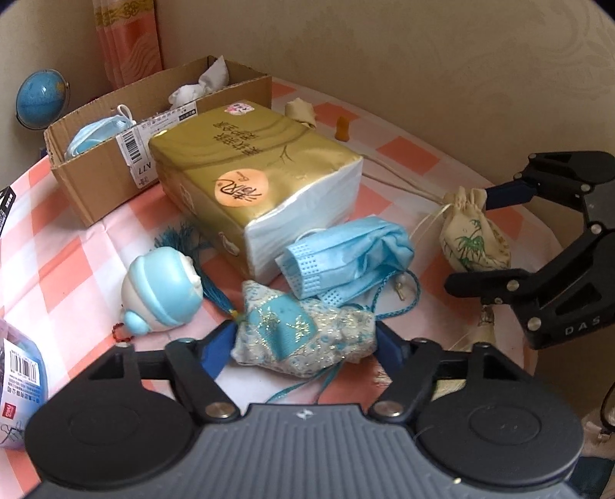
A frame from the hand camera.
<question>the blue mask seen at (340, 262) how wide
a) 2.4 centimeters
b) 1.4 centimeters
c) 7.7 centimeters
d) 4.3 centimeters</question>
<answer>d)</answer>
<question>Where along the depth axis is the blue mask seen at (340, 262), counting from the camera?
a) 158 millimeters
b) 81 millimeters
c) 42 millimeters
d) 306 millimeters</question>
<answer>a)</answer>
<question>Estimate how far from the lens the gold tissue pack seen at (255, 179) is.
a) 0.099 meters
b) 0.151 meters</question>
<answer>b)</answer>
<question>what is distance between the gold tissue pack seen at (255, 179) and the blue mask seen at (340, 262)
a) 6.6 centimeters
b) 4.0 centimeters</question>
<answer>a)</answer>
